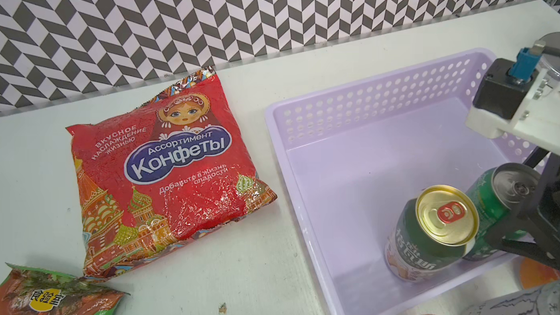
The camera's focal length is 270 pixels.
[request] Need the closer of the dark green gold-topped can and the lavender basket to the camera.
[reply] dark green gold-topped can
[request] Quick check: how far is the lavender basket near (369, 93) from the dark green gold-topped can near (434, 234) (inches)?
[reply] 8.6
